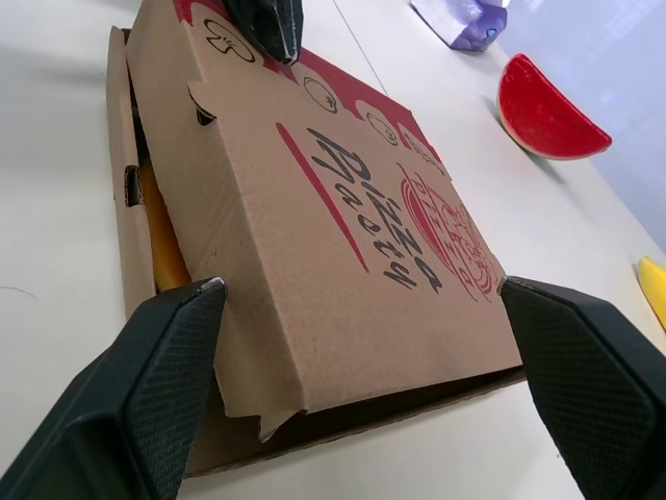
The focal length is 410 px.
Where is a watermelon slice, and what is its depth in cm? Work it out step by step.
Location: (537, 115)
Edges: (501, 79), (582, 157)
Span in pixels = sqrt((582 - 501)**2 + (157 - 79)**2) = 112 px
Actual span ~ 12.3 cm
Distance from the camera = focal length * actual span / span in pixels = 410 * 12.3 / 112 = 45.0 cm
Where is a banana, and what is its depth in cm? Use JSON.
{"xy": [650, 273], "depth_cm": 41.5}
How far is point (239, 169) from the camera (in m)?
0.104
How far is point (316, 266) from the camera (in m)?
0.104
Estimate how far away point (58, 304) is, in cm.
14.0
